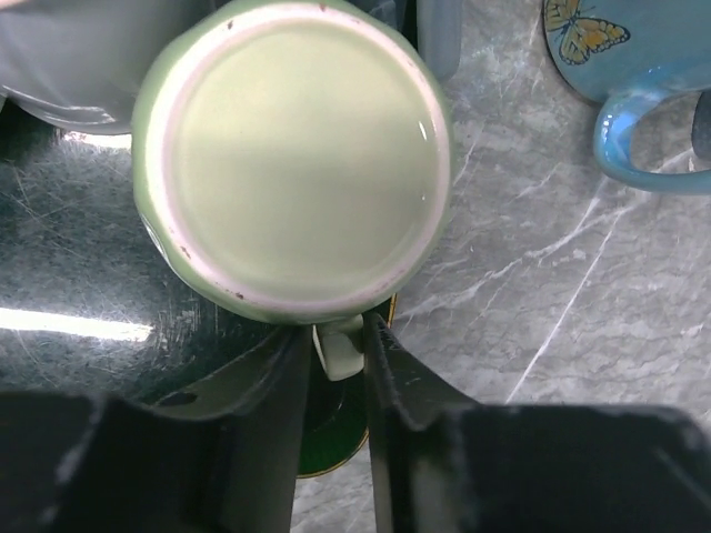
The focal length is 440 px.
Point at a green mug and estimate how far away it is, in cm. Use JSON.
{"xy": [294, 156], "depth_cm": 10.1}
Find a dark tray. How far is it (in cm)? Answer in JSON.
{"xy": [78, 261], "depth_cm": 17.4}
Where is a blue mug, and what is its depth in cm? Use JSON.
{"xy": [622, 57], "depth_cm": 17.4}
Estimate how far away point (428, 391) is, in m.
0.081
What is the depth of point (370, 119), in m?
0.104
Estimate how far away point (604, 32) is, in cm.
17.3
